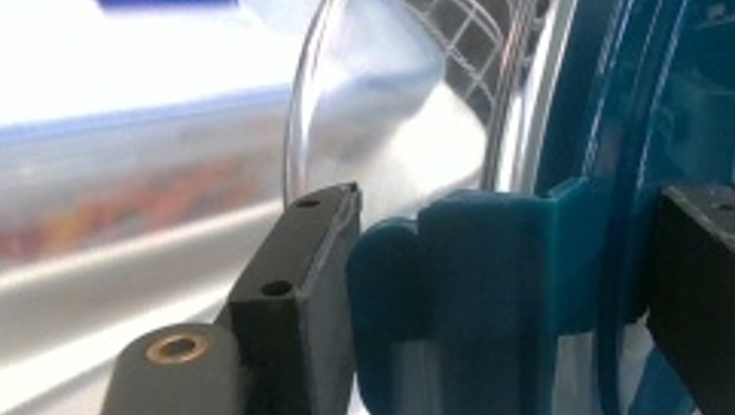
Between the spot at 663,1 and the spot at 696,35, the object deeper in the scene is the spot at 696,35.
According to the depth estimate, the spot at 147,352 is 7.9 cm from the camera.
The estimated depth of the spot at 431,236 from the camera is 9.6 cm.
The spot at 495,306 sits 9.5 cm from the camera.
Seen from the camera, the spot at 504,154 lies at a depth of 9.8 cm.
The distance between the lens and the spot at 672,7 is 9.9 cm.
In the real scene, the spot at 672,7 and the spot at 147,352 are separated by 8.9 cm, point to point.
